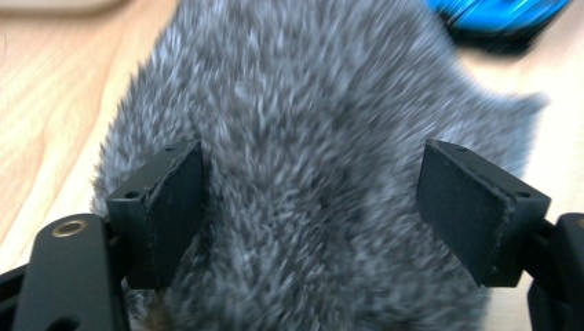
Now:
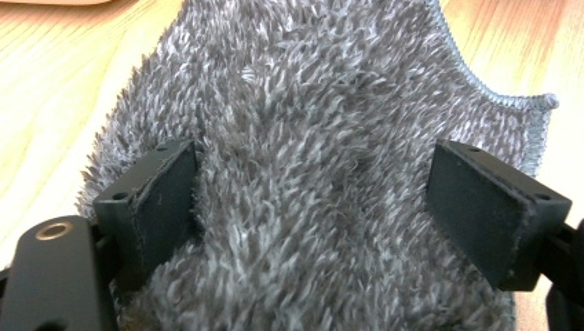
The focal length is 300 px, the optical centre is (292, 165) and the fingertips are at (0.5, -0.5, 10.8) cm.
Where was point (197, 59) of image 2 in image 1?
[187, 61]
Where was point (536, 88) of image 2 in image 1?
[528, 86]
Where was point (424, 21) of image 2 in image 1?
[411, 28]
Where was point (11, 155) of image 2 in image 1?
[28, 163]
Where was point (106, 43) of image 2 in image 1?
[105, 47]
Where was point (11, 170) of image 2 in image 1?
[30, 177]
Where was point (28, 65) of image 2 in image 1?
[34, 71]
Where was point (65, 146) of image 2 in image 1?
[74, 156]
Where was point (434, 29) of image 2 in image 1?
[422, 34]
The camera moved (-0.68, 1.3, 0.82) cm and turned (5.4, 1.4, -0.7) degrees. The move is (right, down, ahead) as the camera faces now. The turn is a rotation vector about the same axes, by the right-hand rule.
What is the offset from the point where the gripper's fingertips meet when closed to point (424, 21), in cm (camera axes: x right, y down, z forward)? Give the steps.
Same point in image 1: (411, 28)
Lens distortion: small
With the camera's turn undone = (411, 28) rotated by (-5.4, -1.4, 0.7) degrees = (400, 63)
Parallax in y = 63 - 21 = 42 px
Pixels from centre = 63 - 165 = -102 px
Depth = (focal length × move down - pixels from centre × move ahead) / parallax = (300 × 1.3 - (-102) × 0.82) / 42 = (390 - (-83.64)) / 42 = 473.64 / 42 = 11.3 cm
Right of the camera = (x - centre x) × depth / focal length = (424 - 292) × 11.3 / 300 = 5.0 cm
Down from the camera = (y - centre y) × depth / focal length = (21 - 165) × 11.3 / 300 = -5.4 cm
From the fingertips = (right, down, depth) - fingertips = (5.0, -5.4, 11.3) - (0.5, -0.5, 10.8) = (4.5, -4.9, 0.5) cm
Between the fingers? no
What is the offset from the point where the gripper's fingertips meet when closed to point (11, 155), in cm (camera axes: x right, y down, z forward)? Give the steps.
Same point in image 1: (28, 163)
Lens distortion: small
With the camera's turn undone = (28, 163) rotated by (-5.4, -1.4, 0.7) degrees = (14, 188)
Parallax in y = 188 - 155 = 33 px
Pixels from centre = 188 - 165 = 23 px
Depth = (focal length × move down - pixels from centre × move ahead) / parallax = (300 × 1.3 - 23 × 0.82) / 33 = (390 - 18.86) / 33 = 371.14 / 33 = 11.2 cm
Right of the camera = (x - centre x) × depth / focal length = (11 - 292) × 11.2 / 300 = -10.5 cm
Down from the camera = (y - centre y) × depth / focal length = (155 - 165) × 11.2 / 300 = -0.4 cm
From the fingertips = (right, down, depth) - fingertips = (-10.5, -0.4, 11.2) - (0.5, -0.5, 10.8) = (-11.0, 0.1, 0.4) cm
Between the fingers? no
